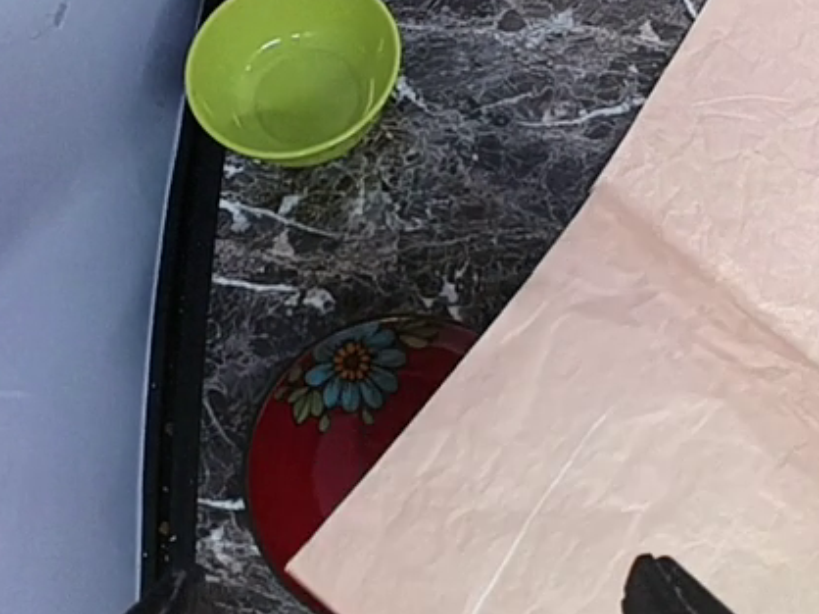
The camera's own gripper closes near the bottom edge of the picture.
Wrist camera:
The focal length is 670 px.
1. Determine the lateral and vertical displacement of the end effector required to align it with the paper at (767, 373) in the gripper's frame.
Right by 7.4 in and down by 4.1 in
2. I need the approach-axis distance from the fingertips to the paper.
7.9 in
